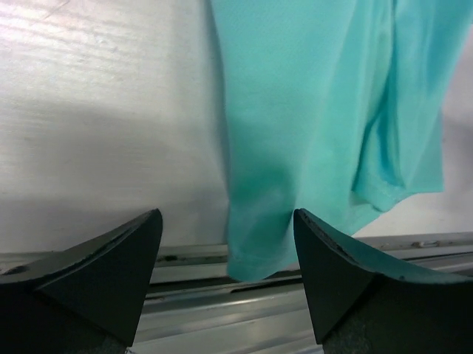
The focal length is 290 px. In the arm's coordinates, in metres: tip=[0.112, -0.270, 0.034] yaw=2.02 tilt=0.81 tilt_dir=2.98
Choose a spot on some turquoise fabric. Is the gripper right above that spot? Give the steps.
Turquoise fabric: at (335, 82)
Where the gripper would land: (209, 203)
Error right in the image ~ 0.065 m
Error up in the image ~ 0.066 m
Image right, in the arm's axes = (cos(yaw), sin(yaw)) = (cos(2.02), sin(2.02)) = (-0.434, 0.901)
Image up, in the arm's axes = (-sin(yaw), cos(yaw)) = (-0.901, -0.434)
Move = error right * image right + error up * image up = 0.065 * (-0.434, 0.901) + 0.066 * (-0.901, -0.434) = (-0.088, 0.030) m
New position = tip + move = (0.112, -0.270) + (-0.088, 0.030) = (0.024, -0.240) m
Distance to move = sqrt((-0.088)**2 + 0.030**2) = 0.093 m
Lined up (within 0.02 m)? 0.093 >= 0.02, so no
